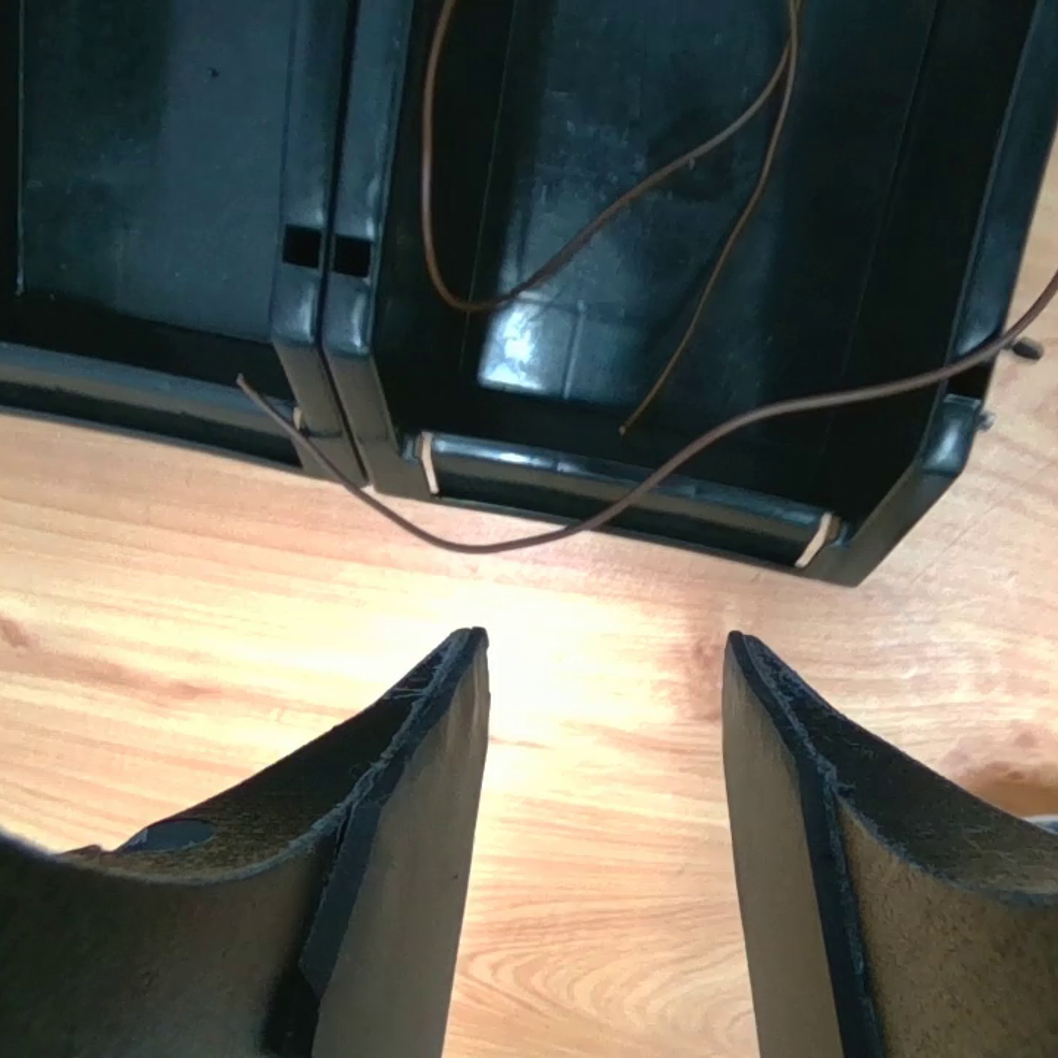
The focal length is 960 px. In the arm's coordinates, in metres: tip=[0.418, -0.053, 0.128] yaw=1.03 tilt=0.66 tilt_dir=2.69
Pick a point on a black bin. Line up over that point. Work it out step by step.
Black bin: at (960, 266)
Spot straight below the gripper: (632, 545)
Offset right in the picture ≈ 0.060 m
Offset up in the picture ≈ 0.062 m
Picture right, in the arm's axes = (cos(yaw), sin(yaw)) = (cos(1.03), sin(1.03)) = (0.515, 0.857)
Picture up, in the arm's axes = (-sin(yaw), cos(yaw)) = (-0.857, 0.515)
Move = offset right × picture right + offset up × picture up = 0.060 × (0.515, 0.857) + 0.062 × (-0.857, 0.515) = (-0.022, 0.083) m
Target = tip + move = (0.418, -0.053) + (-0.022, 0.083) = (0.396, 0.030) m
Distance to move = √((-0.022)² + 0.083²) = 0.086 m
Lined up already (within 0.02 m)? 0.086 ≥ 0.02, so no
